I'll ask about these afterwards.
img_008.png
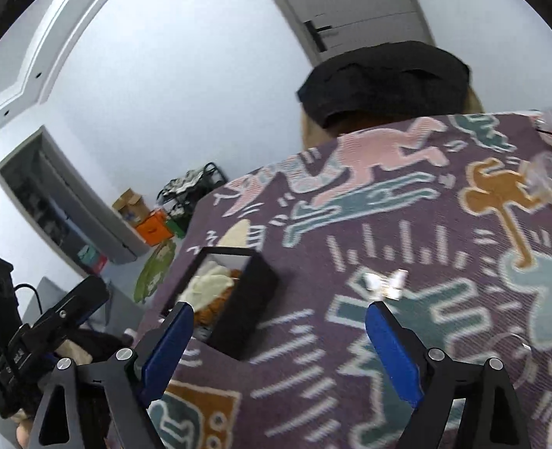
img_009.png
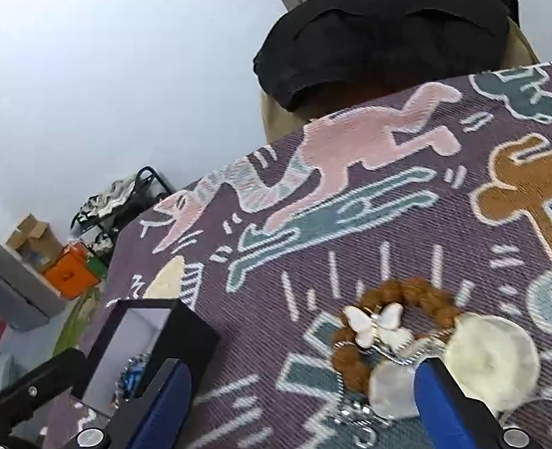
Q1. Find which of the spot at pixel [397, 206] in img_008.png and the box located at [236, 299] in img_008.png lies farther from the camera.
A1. spot at pixel [397, 206] in img_008.png

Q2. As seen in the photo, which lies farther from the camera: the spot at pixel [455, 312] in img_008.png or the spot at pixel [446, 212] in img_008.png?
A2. spot at pixel [446, 212] in img_008.png

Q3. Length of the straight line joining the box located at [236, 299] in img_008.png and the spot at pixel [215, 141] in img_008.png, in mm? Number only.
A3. 1730

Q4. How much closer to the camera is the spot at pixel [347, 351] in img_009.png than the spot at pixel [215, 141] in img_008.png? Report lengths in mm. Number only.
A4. 1517

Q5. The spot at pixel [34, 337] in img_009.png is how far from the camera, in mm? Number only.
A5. 2442

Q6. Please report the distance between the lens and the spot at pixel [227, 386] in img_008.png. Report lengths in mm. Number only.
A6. 207

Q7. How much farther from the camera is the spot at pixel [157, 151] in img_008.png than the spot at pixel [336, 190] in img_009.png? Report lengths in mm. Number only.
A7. 1445

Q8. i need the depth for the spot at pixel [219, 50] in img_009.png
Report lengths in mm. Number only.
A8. 1516

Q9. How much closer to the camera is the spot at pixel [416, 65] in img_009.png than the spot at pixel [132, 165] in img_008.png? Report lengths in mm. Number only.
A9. 1426

